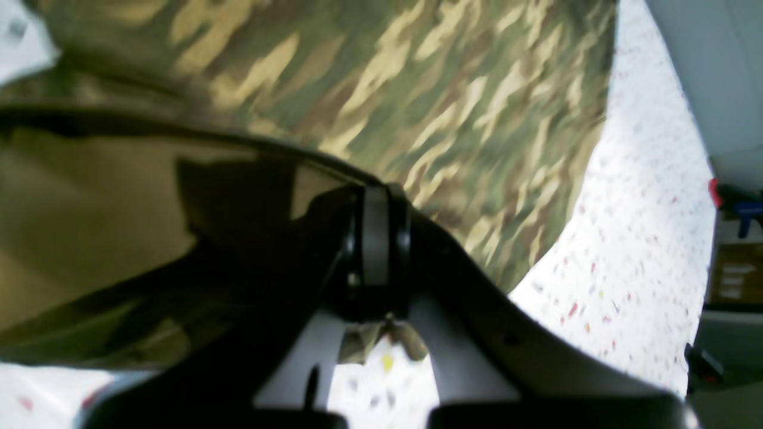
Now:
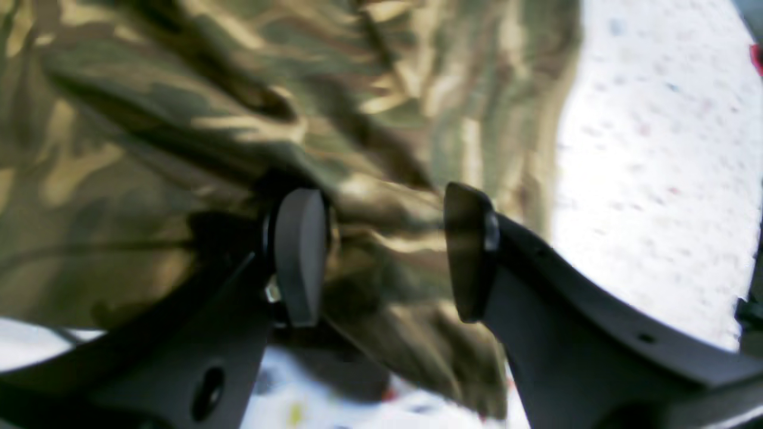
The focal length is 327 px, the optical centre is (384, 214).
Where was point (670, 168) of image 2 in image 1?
[655, 228]
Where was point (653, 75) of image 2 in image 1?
[652, 170]
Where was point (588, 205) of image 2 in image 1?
[615, 222]
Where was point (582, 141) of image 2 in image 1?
[617, 185]
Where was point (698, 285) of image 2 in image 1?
[662, 315]
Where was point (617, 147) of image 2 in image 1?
[631, 199]
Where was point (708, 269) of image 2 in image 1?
[668, 308]
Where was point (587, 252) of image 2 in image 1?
[611, 250]
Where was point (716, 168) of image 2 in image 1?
[677, 245]
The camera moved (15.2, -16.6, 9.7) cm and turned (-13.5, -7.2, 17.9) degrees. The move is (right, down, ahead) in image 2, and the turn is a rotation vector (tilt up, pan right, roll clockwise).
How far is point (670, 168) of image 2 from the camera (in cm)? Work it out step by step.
Same point in image 1: (655, 228)
Lens distortion: small
Without the rotation = (655, 228) rotated by (13.5, 7.2, -17.9) degrees = (726, 40)
Shift in y = 40 - 168 = -128 px
Pixels from centre = 40 - 214 = -174 px
Depth = (focal length × move down - pixels from centre × move ahead) / shift = (327 × (-16.6) - (-174) × 9.7) / (-128) = (-5428.2 - (-1687.8)) / (-128) = -3740.4 / (-128) = 29.2 cm
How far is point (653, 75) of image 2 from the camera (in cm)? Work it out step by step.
Same point in image 1: (652, 170)
Lens distortion: small
Without the rotation = (652, 170) rotated by (13.5, 7.2, -17.9) degrees = (715, -33)
Shift in y = -33 - 75 = -108 px
Pixels from centre = -33 - 214 = -247 px
Depth = (focal length × move down - pixels from centre × move ahead) / shift = (327 × (-16.6) - (-247) × 9.7) / (-108) = (-5428.2 - (-2395.9)) / (-108) = -3032.3 / (-108) = 28.1 cm
